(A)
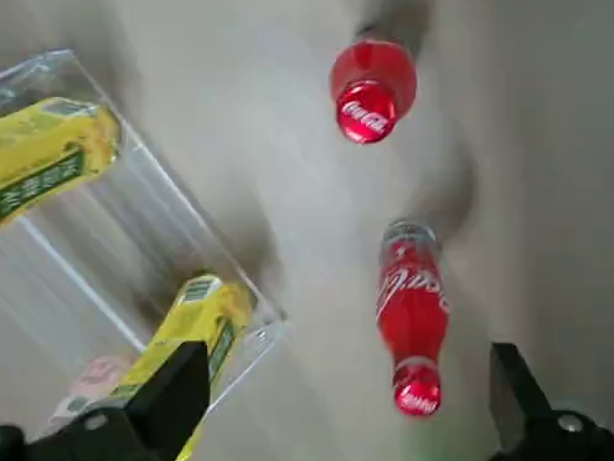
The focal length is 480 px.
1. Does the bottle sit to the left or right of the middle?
right
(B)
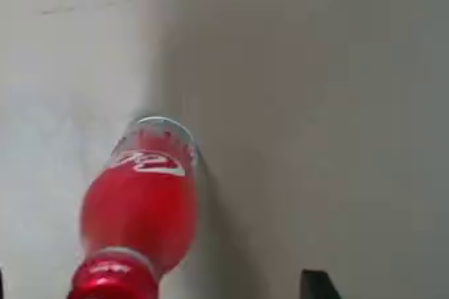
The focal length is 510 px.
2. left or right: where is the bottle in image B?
left
